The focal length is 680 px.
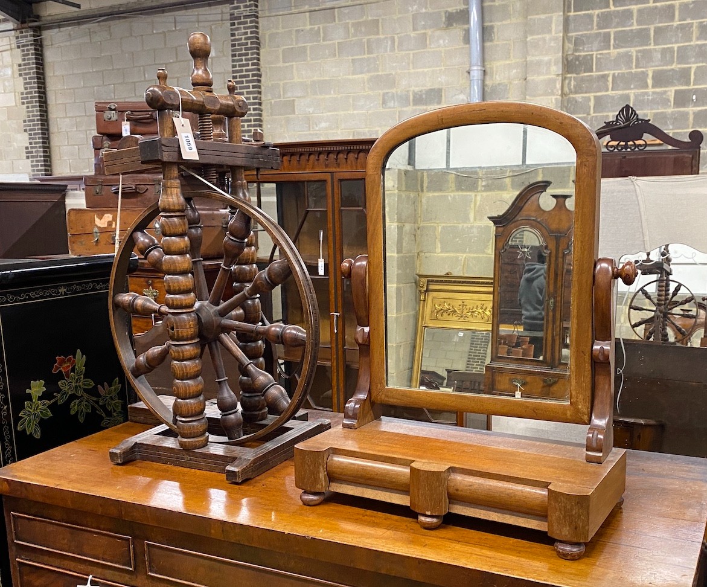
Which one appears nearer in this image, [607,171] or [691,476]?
[691,476]

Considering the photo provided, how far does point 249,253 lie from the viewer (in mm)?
1559

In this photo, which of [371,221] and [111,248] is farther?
[111,248]

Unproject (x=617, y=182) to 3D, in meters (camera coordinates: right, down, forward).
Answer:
(1.29, -0.54, 3.35)

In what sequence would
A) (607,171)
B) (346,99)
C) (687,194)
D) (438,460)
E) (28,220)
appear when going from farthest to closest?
1. (346,99)
2. (28,220)
3. (607,171)
4. (687,194)
5. (438,460)

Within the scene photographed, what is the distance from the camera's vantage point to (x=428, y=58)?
17.5 ft

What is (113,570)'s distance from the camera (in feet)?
4.62

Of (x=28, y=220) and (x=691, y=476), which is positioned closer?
(x=691, y=476)

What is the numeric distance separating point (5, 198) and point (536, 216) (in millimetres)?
4217

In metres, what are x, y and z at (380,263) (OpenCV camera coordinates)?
(0.05, -0.06, 1.39)

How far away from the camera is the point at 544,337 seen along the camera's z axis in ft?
4.18

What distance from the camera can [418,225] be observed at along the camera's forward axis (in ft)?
4.50

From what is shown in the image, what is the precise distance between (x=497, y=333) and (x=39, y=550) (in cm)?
109

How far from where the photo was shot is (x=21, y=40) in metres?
7.54

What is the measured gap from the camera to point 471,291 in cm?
133

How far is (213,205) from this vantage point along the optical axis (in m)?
4.10

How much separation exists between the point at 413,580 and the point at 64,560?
81 centimetres

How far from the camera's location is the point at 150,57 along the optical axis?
6809mm

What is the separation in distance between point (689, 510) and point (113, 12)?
23.8ft

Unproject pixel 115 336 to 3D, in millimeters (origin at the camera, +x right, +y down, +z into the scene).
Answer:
(-554, 101, 1595)

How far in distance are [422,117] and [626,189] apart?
2.36 meters

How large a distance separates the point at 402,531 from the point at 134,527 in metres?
0.56

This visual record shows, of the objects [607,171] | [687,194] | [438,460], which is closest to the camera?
[438,460]
